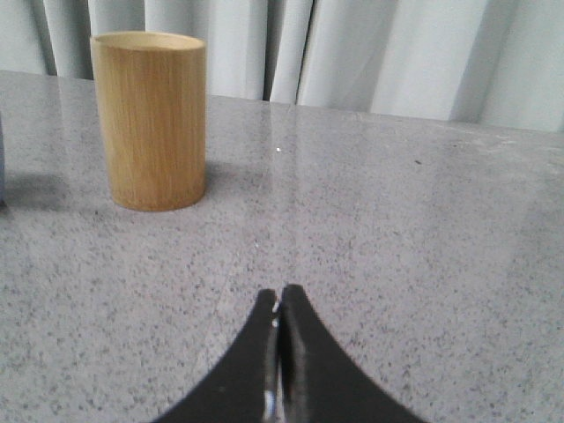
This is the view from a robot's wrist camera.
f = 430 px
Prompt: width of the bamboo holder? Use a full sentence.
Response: For the bamboo holder, the width is 7.8cm.

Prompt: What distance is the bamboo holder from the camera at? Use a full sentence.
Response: Along the camera's viewing axis, the bamboo holder is 31.2cm out.

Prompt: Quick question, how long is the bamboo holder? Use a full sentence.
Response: The object referred to as the bamboo holder is roughly 14.5cm long.

